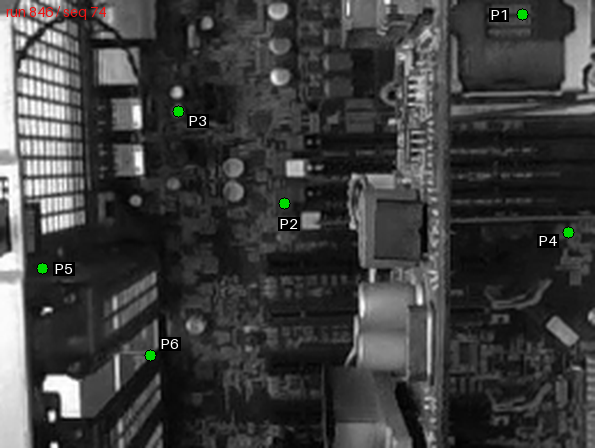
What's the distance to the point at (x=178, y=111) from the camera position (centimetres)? 35.7 cm
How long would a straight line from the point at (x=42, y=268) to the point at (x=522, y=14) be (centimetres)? 20.8 cm
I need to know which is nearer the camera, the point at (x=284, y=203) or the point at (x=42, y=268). the point at (x=42, y=268)
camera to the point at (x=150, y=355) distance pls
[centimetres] 35.2 cm
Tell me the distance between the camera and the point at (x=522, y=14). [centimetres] 35.7 cm
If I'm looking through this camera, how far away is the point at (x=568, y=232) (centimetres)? 36.5 cm
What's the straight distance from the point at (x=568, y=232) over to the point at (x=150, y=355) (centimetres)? 17.4 cm
